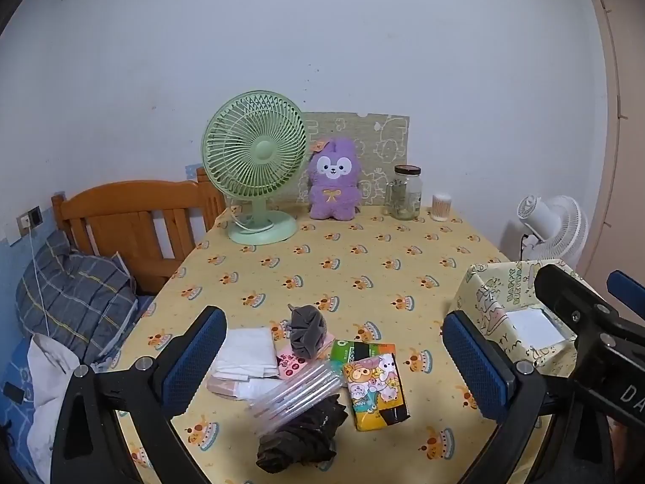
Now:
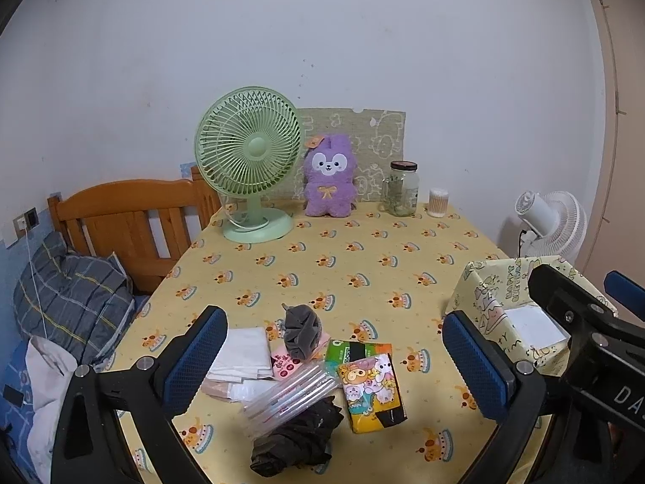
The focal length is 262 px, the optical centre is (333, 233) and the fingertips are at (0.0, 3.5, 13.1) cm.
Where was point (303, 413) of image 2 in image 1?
[308, 411]
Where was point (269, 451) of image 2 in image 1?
[276, 447]
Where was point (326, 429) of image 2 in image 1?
[331, 426]
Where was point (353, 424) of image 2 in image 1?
[358, 421]
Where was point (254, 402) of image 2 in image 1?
[260, 400]
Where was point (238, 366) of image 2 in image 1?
[244, 364]
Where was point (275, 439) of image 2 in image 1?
[281, 435]
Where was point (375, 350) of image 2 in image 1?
[378, 350]
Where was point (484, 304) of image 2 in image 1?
[485, 306]
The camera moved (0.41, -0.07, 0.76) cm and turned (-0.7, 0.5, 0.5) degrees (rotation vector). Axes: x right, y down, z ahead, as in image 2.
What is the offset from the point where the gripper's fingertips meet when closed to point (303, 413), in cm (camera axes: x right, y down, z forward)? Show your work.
In image 1: (308, 411)
Lens distortion: too large to triangulate
Depth by eye ~ 19.3 cm
Right of the camera ~ -2.7 cm
Down from the camera ~ 16.1 cm
From the fingertips = (right, down, depth) - fingertips = (-2.7, 16.1, 19.3) - (0.0, 3.5, 13.1) = (-2.7, 12.6, 6.2) cm
Would the fingertips close on that exact spot? no
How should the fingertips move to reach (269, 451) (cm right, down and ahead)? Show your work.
In image 1: (276, 447)
Lens distortion: too large to triangulate
Depth by eye ~ 13.8 cm
Right of the camera ~ -4.7 cm
Down from the camera ~ 15.9 cm
From the fingertips = (right, down, depth) - fingertips = (-4.7, 15.9, 13.8) - (0.0, 3.5, 13.1) = (-4.7, 12.4, 0.7) cm
Would the fingertips close on that exact spot? no
